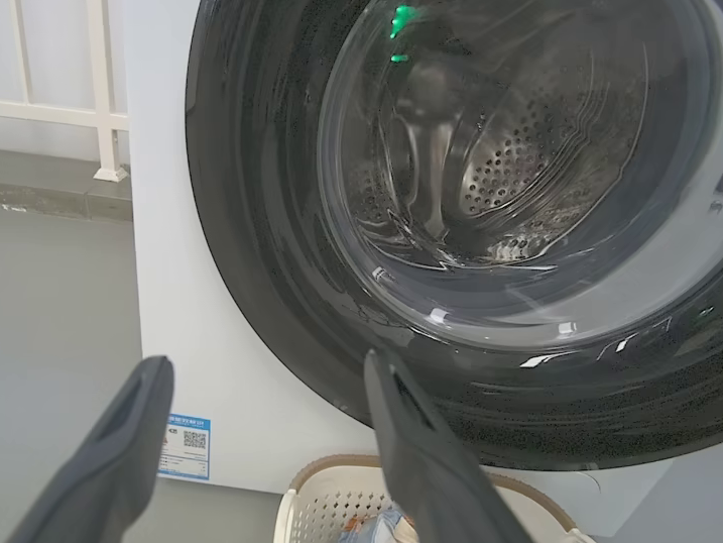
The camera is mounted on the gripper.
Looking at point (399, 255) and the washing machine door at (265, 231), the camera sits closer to the washing machine door at (265, 231).
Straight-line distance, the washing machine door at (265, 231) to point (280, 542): 25.2 centimeters.
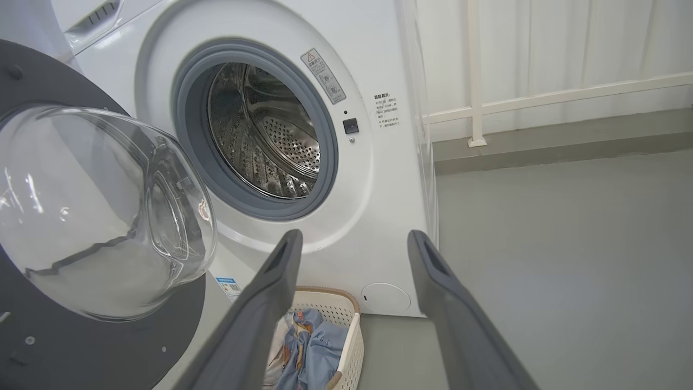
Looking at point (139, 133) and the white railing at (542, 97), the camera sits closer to point (139, 133).
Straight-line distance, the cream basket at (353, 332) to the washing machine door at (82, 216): 38.0 centimeters.
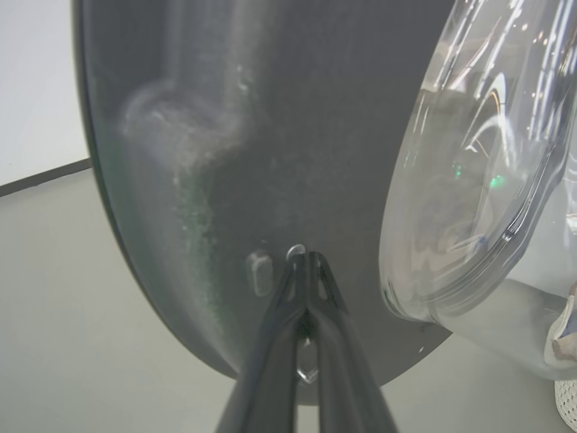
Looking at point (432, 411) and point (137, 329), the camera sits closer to point (432, 411).
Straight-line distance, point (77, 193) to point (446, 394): 127.6 centimeters.
